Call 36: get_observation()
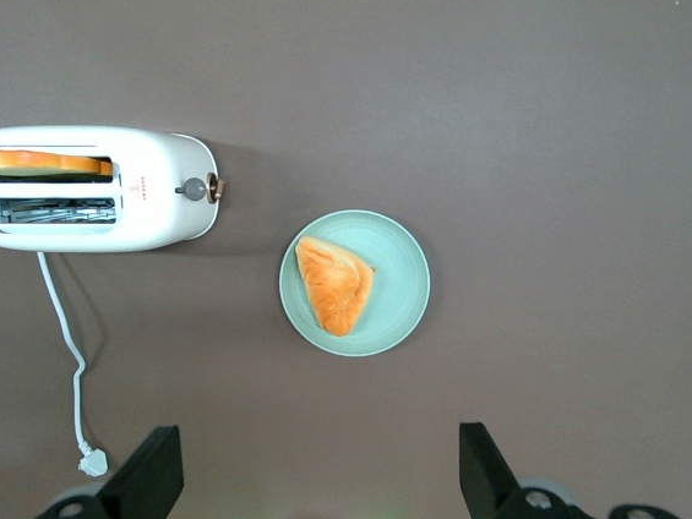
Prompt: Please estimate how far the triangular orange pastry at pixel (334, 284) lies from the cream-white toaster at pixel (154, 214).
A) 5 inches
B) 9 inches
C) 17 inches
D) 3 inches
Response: B

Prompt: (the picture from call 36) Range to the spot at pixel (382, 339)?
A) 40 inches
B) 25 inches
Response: B

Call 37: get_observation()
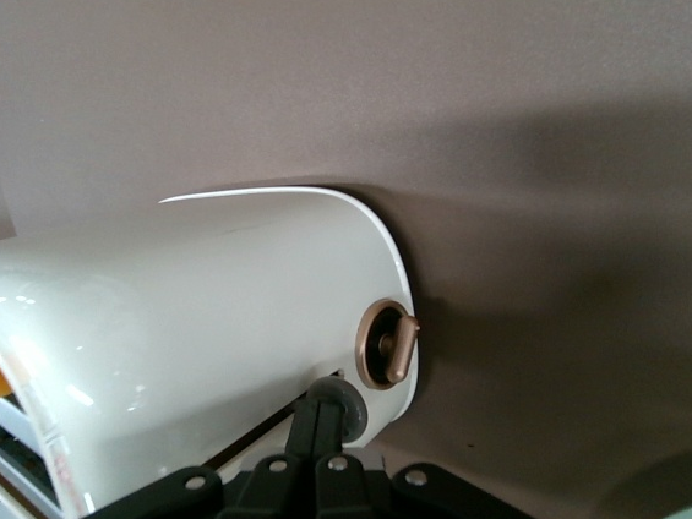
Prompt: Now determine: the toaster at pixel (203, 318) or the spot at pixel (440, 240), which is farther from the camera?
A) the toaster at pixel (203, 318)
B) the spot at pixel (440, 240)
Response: B

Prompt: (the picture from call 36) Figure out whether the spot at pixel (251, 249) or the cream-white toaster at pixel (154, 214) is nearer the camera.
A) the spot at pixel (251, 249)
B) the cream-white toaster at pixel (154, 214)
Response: B

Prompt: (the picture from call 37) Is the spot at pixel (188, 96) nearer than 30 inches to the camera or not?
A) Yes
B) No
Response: A

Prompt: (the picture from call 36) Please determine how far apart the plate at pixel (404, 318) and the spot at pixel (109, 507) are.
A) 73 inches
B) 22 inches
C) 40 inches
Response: B

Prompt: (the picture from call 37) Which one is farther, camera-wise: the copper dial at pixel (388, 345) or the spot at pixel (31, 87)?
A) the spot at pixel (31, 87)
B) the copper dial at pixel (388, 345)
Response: A

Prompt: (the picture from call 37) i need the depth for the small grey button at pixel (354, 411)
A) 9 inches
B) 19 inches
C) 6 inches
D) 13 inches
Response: C

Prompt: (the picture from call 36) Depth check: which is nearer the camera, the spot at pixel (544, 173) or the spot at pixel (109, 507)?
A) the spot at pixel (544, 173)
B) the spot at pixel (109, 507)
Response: B

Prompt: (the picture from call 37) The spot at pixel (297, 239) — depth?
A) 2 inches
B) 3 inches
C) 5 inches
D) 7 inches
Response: D

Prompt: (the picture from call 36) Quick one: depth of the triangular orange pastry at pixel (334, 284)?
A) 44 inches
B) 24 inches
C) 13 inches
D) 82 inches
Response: B

